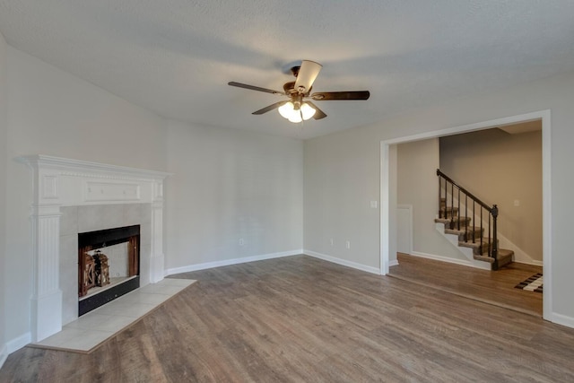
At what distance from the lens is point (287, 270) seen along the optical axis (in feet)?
15.7

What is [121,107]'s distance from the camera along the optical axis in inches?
138

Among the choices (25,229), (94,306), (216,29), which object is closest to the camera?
(216,29)

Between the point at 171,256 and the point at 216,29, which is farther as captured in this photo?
the point at 171,256

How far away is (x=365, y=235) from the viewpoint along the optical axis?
4777mm

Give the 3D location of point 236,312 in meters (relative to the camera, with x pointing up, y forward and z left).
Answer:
(-1.36, 3.10, 0.57)

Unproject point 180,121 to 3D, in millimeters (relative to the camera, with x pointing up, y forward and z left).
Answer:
(1154, 4562, 1754)

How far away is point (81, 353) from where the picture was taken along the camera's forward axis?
227cm

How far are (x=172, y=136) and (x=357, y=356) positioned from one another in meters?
4.00

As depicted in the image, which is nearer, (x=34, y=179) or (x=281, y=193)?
(x=34, y=179)

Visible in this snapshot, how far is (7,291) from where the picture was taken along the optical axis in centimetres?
229

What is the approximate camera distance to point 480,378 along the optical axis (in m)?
1.97

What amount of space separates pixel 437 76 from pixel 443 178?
4.07 m

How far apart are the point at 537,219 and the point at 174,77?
6.67m

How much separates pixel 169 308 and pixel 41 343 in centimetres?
112

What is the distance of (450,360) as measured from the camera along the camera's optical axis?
220 centimetres

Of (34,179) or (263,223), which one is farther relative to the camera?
(263,223)

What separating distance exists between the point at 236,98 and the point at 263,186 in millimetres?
2352

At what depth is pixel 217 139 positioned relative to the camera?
16.3 feet

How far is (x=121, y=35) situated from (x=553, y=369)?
13.6 feet

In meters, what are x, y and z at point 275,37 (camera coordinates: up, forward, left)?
(1.19, 2.13, 0.09)

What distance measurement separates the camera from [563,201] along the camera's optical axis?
2770 mm

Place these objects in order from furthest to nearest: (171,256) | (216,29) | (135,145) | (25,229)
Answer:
1. (171,256)
2. (135,145)
3. (25,229)
4. (216,29)
